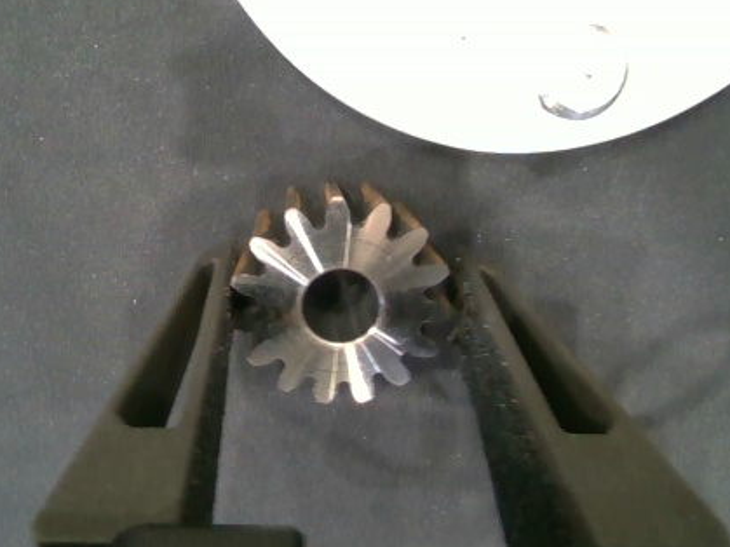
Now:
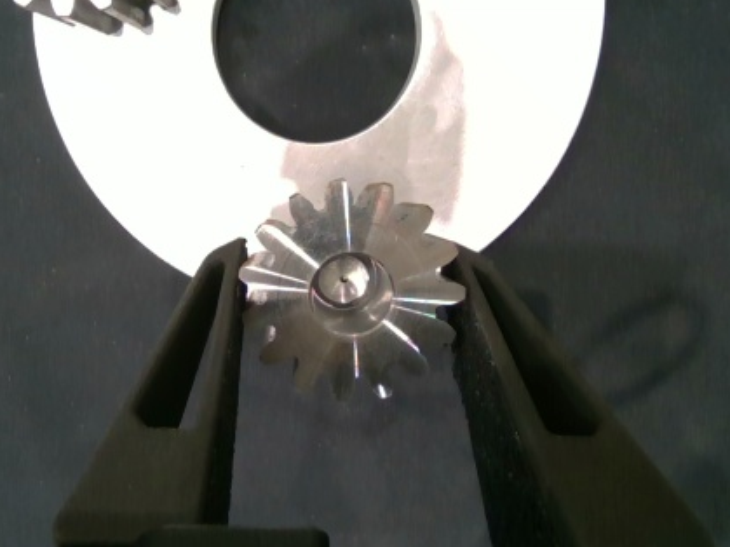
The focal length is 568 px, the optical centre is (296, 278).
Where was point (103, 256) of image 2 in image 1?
[174, 42]
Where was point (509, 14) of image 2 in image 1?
out of view
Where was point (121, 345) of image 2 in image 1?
[172, 174]
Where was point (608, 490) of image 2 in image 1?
on the gripper
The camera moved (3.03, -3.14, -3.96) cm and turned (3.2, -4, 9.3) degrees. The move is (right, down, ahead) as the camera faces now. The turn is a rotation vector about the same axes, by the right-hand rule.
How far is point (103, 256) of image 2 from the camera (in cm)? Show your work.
Match in image 1: (174, 42)
Lens distortion: small
Corrected for the turn = (174, 42) rotated by (-3.2, 4, -9.3) degrees = (184, 100)
Shift in y = 100 - 256 = -156 px
Pixels from centre = 100 - 278 = -178 px
Depth = (focal length * move down - pixels from centre * move ahead) / shift = (568 * (-3.14) - (-178) * (-3.96)) / (-156) = (-1783.52 - 704.88) / (-156) = -2488.4 / (-156) = 16.0 cm
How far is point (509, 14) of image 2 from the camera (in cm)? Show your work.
Match in image 1: out of view, so can't triangulate
Depth by eye: about 13.7 cm
